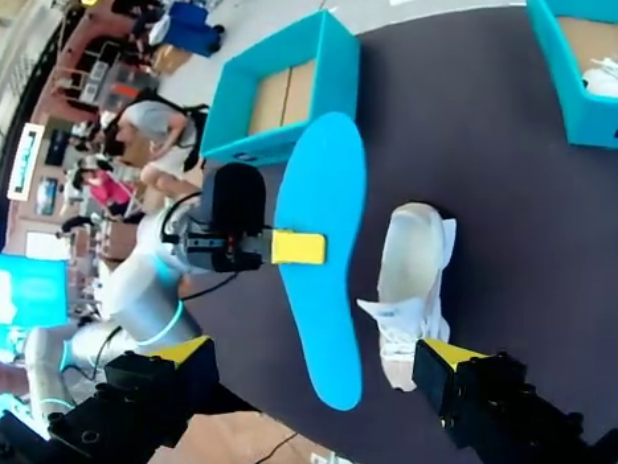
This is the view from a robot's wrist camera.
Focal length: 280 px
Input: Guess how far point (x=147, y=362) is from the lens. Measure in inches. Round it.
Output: It's roughly 3 in from the lens.
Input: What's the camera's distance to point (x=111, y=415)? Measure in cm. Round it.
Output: Looks like 5 cm.
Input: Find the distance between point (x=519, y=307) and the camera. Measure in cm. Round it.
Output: It's 32 cm away.
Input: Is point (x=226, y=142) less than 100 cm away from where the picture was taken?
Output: yes
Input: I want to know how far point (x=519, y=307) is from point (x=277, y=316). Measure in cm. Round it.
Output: I get 50 cm.
